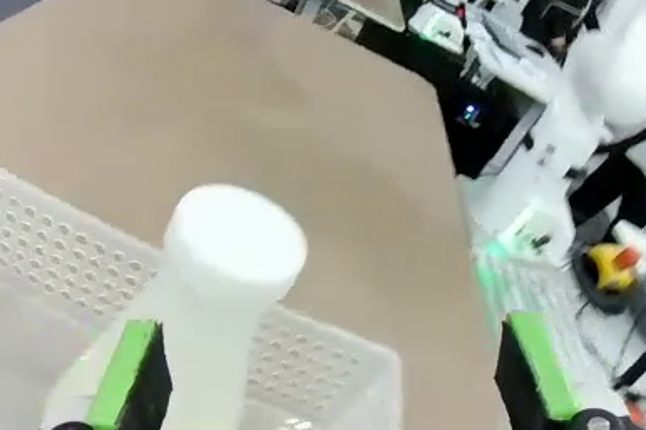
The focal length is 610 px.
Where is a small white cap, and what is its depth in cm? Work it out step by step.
Location: (235, 245)
Opposite edges: (170, 226), (300, 269)
Apparent span = sqrt((300 - 170)^2 + (269 - 226)^2) = 137 px
Physical span ≈ 5.0 cm
Depth = focal length * physical span / apparent span = 610 * 5.0 / 137 = 22.3 cm
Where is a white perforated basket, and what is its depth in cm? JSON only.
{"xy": [5, 276], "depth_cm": 33.6}
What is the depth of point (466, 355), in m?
0.513
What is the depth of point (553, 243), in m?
1.022
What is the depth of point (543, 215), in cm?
99.3
